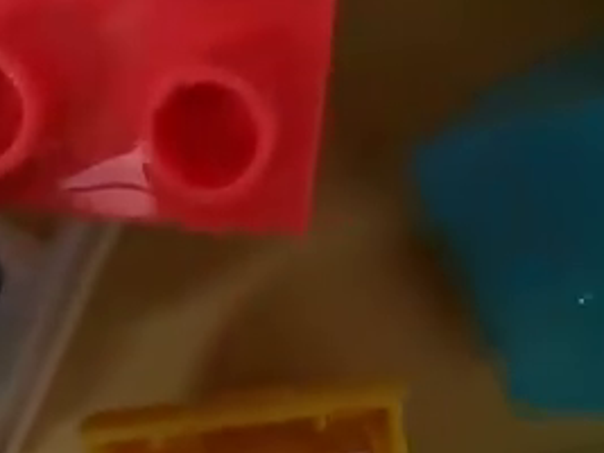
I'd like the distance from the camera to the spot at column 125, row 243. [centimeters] 10.5 centimeters
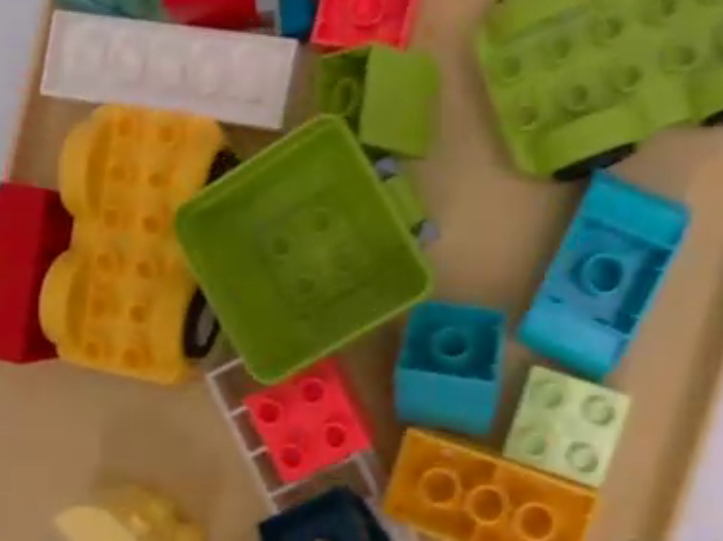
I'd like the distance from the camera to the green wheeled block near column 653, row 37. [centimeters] 23.8 centimeters
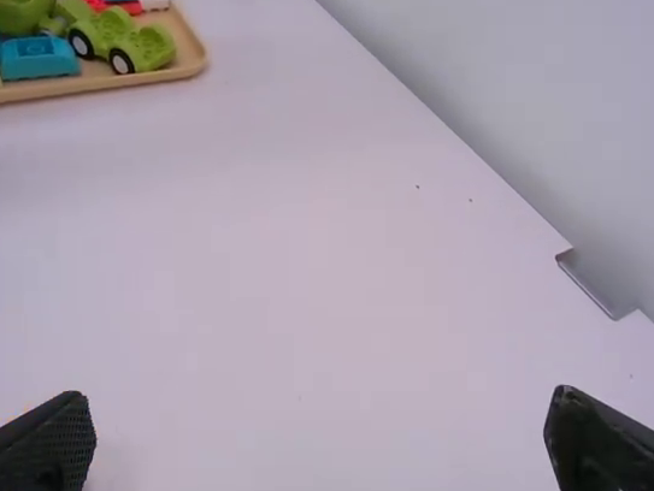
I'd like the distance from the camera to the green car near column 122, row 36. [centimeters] 43.5 centimeters
